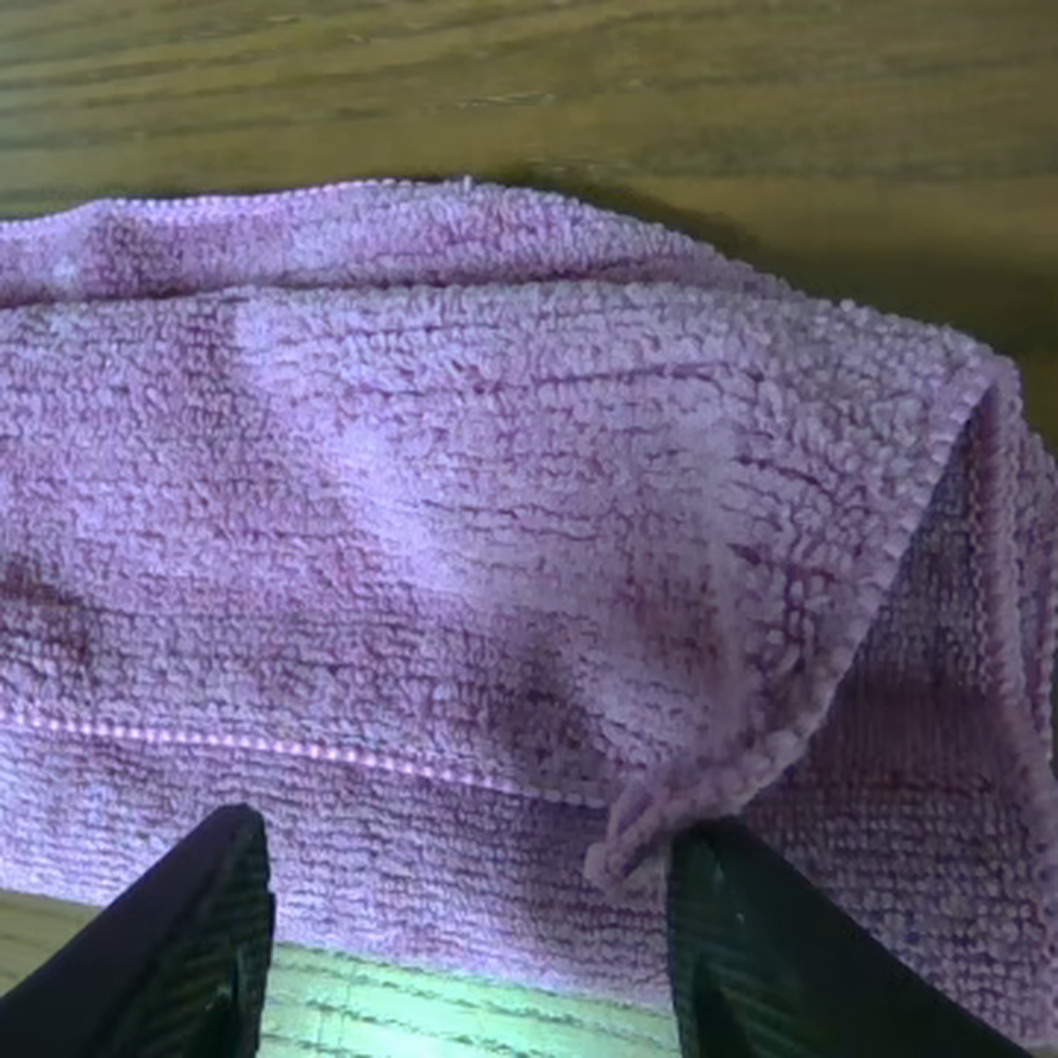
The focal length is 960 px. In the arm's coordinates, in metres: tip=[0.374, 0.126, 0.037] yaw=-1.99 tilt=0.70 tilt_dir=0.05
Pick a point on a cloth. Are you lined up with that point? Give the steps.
Cloth: pixel (260, 504)
Spot straight below the gripper: (539, 836)
Gap right in the image: about -0.040 m
Gap up in the image: about 0.045 m
Image right, in the arm's axes = (cos(yaw), sin(yaw)) = (cos(-1.99), sin(-1.99)) = (-0.407, -0.913)
Image up, in the arm's axes = (-sin(yaw), cos(yaw)) = (0.913, -0.407)
Move = gap right * image right + gap up * image up = -0.040 * (-0.407, -0.913) + 0.045 * (0.913, -0.407) = (0.057, 0.018) m
Target = tip + move = (0.374, 0.126) + (0.057, 0.018) = (0.431, 0.144) m
Distance to move = sqrt(0.057^2 + 0.018^2) = 0.060 m
Lined up (within 0.02 m)? 0.060 >= 0.02, so no
